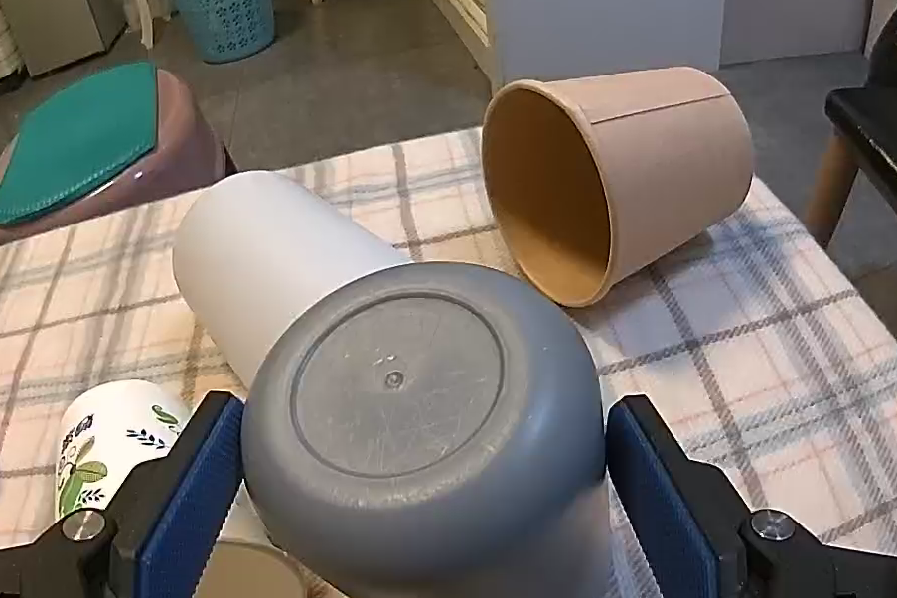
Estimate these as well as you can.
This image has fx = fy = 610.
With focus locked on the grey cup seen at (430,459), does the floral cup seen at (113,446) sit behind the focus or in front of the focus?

Behind the focus

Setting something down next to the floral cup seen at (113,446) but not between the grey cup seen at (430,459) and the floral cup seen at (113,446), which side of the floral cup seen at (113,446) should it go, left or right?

Left

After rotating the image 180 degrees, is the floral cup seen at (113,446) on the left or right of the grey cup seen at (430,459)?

Right

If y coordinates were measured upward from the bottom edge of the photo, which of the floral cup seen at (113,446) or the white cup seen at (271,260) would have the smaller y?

The floral cup

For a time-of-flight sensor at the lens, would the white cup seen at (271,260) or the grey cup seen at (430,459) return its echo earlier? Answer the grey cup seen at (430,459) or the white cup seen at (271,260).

The grey cup

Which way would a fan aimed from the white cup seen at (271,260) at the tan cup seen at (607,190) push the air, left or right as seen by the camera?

Right

